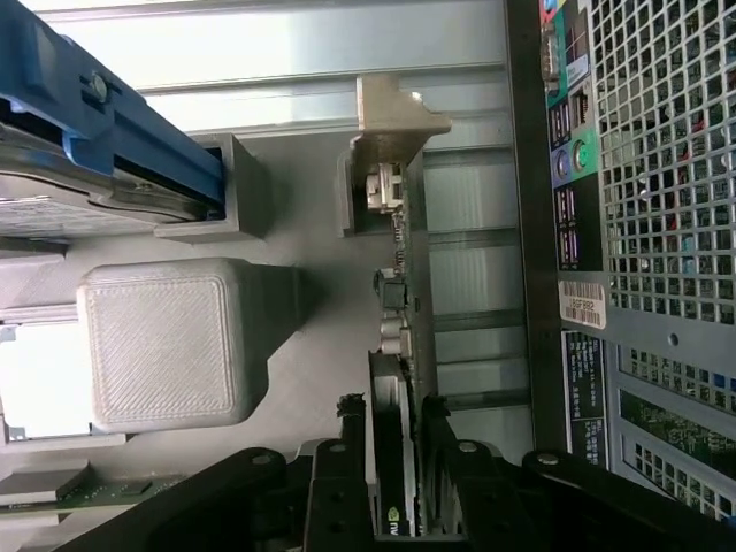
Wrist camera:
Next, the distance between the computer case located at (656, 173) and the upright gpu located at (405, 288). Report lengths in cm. I get 8.2 centimeters.
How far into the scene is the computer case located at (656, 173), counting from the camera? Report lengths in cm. Roughly 13.3 centimeters from the viewpoint.
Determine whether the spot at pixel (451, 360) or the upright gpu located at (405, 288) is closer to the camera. The upright gpu located at (405, 288).
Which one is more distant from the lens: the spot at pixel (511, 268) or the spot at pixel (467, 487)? The more distant is the spot at pixel (511, 268).
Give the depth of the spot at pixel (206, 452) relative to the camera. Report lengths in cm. Its depth is about 21.1 centimeters.
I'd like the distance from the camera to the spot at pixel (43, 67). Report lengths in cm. About 7.1 centimeters from the camera.
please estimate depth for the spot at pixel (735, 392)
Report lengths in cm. I'd say 11.7 centimeters.
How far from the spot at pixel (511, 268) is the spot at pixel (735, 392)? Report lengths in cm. It comes to 10.9 centimeters.
